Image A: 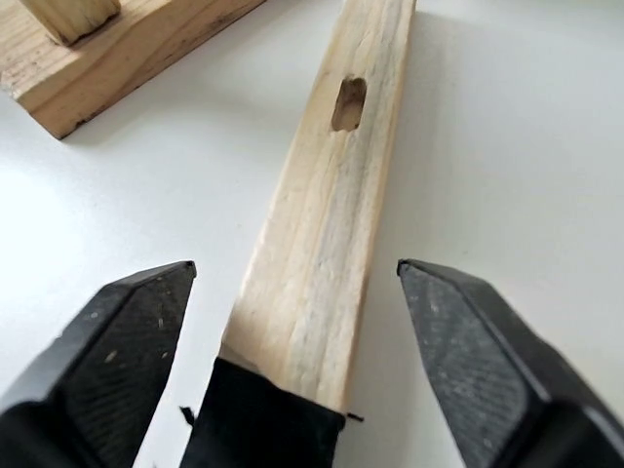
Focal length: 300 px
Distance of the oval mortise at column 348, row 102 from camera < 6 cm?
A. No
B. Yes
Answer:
A.
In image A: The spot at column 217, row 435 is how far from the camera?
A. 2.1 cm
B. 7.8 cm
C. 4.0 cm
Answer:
B.
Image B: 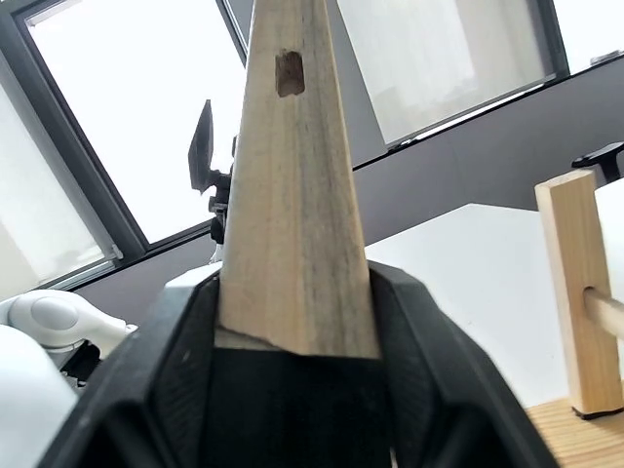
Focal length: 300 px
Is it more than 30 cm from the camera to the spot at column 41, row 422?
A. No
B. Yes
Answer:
A.
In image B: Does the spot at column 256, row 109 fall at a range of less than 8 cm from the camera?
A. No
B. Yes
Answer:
A.
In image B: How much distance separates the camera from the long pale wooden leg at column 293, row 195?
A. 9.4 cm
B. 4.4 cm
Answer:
A.
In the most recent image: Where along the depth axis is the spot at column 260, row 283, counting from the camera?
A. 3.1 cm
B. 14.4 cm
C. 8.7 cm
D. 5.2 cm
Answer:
C.
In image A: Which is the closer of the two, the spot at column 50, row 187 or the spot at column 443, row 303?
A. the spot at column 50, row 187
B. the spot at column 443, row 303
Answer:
B.
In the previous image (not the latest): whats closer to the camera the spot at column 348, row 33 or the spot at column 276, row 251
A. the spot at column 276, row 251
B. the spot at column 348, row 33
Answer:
A.
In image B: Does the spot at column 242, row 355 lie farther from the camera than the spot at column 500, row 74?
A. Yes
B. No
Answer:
B.
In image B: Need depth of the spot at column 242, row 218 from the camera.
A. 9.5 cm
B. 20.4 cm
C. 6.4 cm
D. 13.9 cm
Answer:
A.
